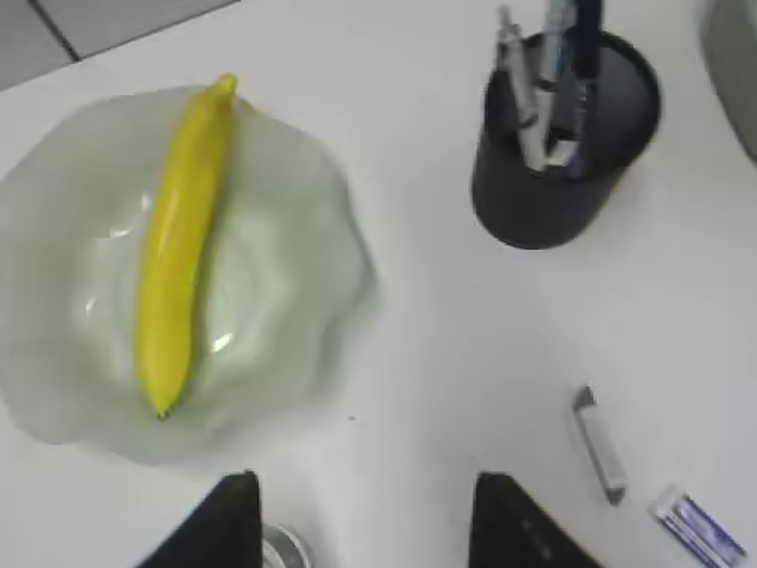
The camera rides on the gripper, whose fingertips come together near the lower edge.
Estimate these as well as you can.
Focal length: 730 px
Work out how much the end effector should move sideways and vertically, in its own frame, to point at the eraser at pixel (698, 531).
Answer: Right by 0.180 m, down by 0.164 m
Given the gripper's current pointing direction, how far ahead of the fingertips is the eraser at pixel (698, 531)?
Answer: About 0.226 m
